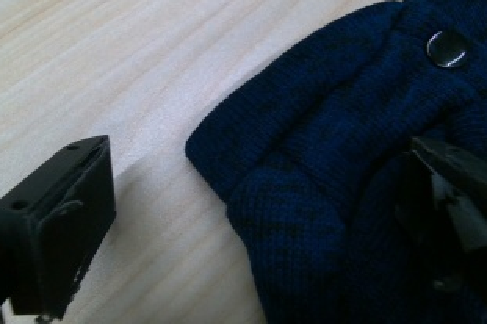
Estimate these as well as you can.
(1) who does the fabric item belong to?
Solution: Can't tell who owns it from the photo.
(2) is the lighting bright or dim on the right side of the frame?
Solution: Fairly dim
(3) Tell me the width of the small shiny round snap button @ 450,50 in the real world. (in inches) Return JSON.
Solution: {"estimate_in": 0.5}
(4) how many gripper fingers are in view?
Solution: There are two gripper fingers in view.
